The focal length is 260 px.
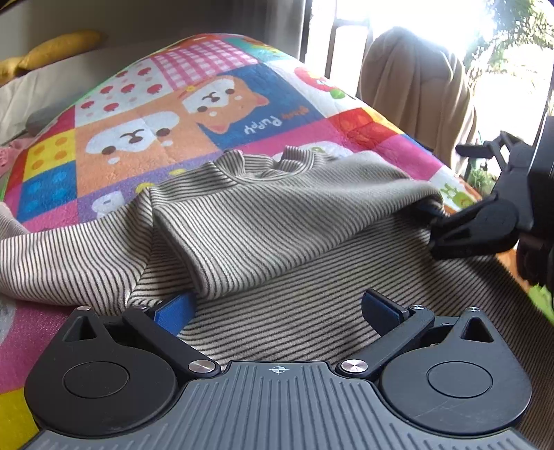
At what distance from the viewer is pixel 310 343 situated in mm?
144

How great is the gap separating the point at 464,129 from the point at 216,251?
1191mm

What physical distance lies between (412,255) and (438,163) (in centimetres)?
25.2

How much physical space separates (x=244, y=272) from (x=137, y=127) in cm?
33.1

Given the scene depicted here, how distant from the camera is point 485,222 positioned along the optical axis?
163mm

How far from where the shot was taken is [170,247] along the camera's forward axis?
16.4 cm

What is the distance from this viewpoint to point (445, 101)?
83.5 cm

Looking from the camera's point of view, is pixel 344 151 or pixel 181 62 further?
pixel 181 62

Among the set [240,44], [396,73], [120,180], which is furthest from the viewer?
[396,73]

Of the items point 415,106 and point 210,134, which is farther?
point 415,106

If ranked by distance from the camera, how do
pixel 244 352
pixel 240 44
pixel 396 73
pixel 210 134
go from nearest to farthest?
pixel 244 352, pixel 210 134, pixel 240 44, pixel 396 73

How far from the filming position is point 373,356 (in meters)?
0.067

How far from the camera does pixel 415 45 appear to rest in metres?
0.786

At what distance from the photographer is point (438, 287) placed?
0.182 meters

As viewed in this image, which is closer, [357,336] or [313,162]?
[357,336]

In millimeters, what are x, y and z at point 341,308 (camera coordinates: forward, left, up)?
(163, -41, -53)

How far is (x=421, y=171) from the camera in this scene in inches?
13.68

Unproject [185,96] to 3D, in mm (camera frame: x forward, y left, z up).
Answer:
(399, 165, 230)

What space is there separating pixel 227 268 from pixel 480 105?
82.79 inches

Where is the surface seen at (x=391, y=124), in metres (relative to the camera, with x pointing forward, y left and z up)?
(0.438, -0.212, 0.195)

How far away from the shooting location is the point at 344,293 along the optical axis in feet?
0.566

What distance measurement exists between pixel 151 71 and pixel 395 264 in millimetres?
558

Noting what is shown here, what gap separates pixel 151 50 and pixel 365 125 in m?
1.084
